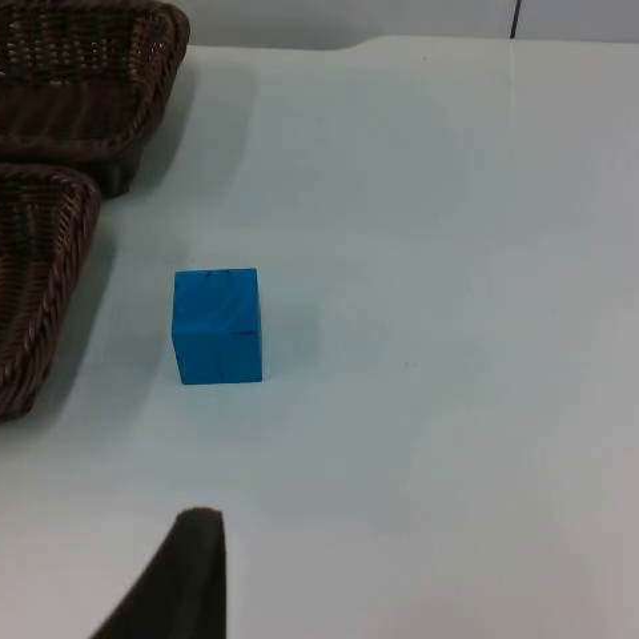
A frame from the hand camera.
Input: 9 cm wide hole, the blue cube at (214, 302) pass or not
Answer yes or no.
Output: yes
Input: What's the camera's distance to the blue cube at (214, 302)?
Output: 46.3 cm
